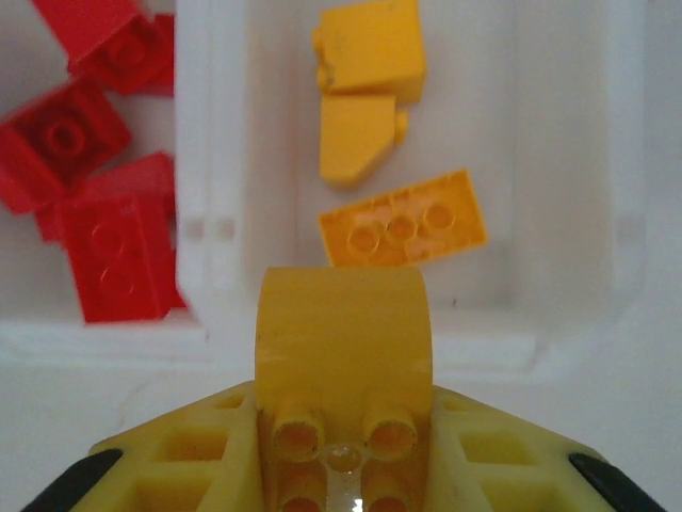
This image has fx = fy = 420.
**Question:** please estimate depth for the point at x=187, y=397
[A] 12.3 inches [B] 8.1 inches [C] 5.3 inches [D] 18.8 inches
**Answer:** [B]

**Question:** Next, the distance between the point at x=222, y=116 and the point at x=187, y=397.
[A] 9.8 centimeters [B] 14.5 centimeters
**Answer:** [B]

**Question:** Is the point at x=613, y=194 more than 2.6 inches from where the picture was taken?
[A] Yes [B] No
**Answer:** [A]

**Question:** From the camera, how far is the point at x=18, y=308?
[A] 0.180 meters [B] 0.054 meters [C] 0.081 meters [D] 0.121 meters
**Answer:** [A]

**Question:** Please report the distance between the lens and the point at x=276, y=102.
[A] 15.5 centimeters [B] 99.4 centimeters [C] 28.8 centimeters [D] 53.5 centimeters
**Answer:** [A]

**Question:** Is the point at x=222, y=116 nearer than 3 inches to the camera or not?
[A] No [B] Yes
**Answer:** [A]

